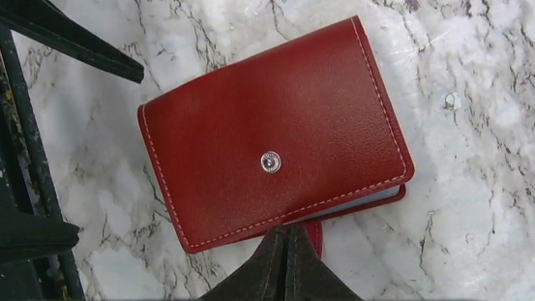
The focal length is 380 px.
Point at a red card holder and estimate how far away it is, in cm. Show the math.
Pixel: (301, 109)
Edge pixels: (160, 187), (390, 102)
Size in pixels = √((390 − 160)² + (187 − 102)²) = 245 px
Physical size ≈ 10.3 cm
Distance from the camera = focal length × physical size ÷ size in pixels = 380 × 10.3 ÷ 245 = 16.0 cm
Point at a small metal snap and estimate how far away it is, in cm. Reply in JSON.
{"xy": [271, 162], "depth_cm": 15.2}
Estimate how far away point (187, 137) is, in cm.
16.0
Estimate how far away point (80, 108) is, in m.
0.20
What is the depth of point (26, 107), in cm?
21.4
